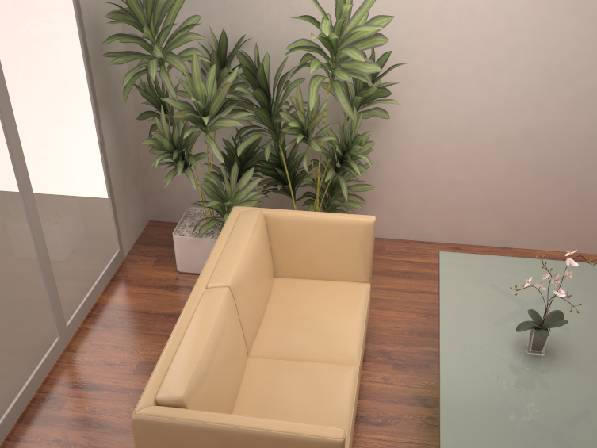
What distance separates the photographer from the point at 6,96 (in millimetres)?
3526

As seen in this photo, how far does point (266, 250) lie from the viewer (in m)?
4.06

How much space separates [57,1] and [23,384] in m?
2.15

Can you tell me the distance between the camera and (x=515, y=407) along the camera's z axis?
3.09 meters

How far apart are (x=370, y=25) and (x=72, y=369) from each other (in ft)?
8.61

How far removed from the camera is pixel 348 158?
14.6 feet

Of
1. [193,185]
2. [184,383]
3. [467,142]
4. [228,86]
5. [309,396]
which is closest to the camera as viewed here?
[184,383]

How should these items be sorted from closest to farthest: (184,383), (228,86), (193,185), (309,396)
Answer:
(184,383) < (309,396) < (228,86) < (193,185)

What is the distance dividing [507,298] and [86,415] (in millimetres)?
2408

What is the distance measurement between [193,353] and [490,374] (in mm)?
1396

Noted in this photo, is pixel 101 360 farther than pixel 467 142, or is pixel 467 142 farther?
pixel 467 142

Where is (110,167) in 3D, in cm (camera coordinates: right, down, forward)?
(-131, -39, 487)

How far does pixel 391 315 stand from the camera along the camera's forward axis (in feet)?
15.1

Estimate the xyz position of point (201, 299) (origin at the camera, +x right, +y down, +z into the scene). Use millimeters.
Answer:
(-472, 367, 3378)

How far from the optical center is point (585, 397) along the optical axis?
3146 mm

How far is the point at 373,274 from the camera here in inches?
197

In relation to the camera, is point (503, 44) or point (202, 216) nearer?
point (503, 44)

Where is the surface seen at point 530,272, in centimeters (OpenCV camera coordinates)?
(132, 28, 402)

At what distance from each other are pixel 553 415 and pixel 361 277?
148 centimetres

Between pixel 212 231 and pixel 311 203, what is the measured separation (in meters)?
0.74

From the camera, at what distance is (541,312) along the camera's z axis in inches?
146

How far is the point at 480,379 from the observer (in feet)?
10.7

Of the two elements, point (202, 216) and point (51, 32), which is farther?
point (202, 216)
